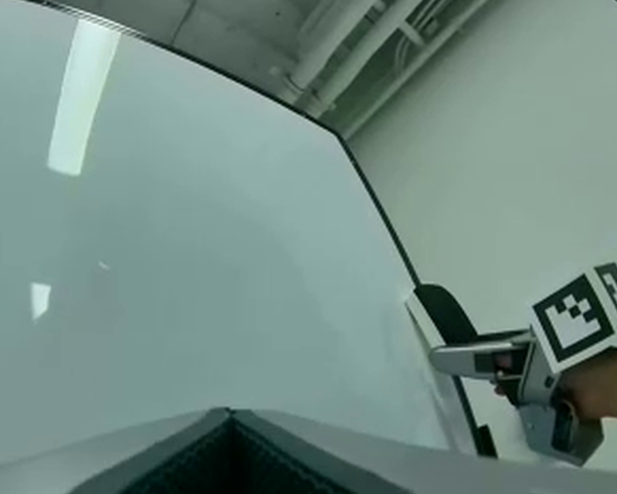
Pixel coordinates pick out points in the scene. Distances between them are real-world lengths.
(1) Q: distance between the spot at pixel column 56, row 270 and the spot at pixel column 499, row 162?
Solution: That's roughly 1478 millimetres.
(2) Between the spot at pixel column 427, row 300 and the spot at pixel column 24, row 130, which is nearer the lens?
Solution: Going with the spot at pixel column 24, row 130.
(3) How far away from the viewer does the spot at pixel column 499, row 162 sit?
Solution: That's 1248 millimetres.
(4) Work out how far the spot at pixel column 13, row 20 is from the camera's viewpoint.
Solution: Maybe 221 millimetres.
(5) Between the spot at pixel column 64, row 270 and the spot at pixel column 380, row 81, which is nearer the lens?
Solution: The spot at pixel column 64, row 270 is the nearer one.
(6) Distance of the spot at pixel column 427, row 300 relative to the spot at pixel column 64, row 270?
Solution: approx 370 millimetres
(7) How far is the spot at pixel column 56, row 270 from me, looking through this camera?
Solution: Estimated at 143 millimetres.
